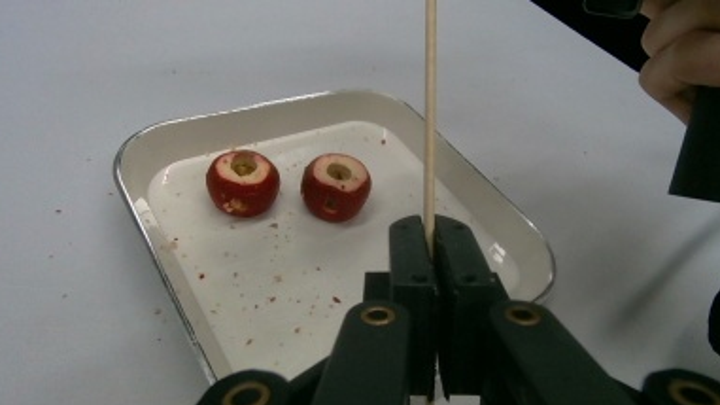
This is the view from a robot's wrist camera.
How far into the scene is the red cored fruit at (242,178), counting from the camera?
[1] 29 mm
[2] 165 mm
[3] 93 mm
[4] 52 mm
2
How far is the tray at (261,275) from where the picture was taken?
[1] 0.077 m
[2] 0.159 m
2
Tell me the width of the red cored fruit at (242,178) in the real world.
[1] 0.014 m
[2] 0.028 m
2
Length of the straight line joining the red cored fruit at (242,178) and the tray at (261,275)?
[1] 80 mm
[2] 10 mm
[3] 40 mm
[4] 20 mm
3
